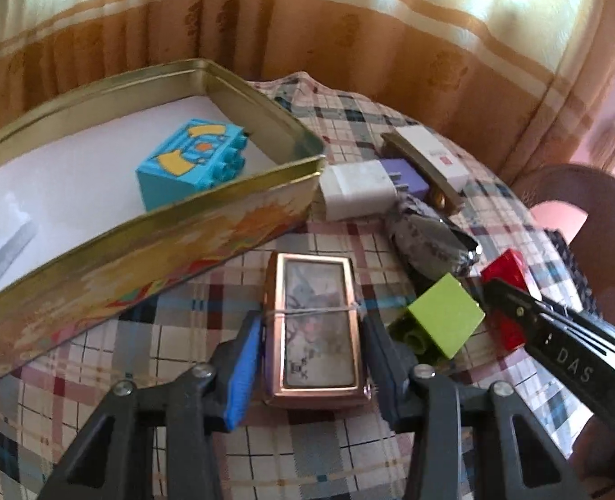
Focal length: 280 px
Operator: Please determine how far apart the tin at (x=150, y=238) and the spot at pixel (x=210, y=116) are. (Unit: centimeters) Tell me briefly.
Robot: It comes to 16.6 cm.
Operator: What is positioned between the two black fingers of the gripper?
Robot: A small rectangular object with a copper-coloured frame and a greyish face is positioned between the gripper fingers.
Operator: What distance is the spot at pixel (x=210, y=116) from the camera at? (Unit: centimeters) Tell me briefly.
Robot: Roughly 21.4 cm.
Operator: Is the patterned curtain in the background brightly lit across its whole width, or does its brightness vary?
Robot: The brightness of the curtain varies, with the right side appearing lighter than the left.
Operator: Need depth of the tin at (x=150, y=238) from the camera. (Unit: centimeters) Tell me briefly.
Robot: 9.5 cm from the camera.
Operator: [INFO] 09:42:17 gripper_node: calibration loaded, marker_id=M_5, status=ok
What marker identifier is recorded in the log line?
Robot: The recorded marker identifier is M_5.
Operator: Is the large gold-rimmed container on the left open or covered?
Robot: The gold-rimmed container is open, with its pale interior visible.
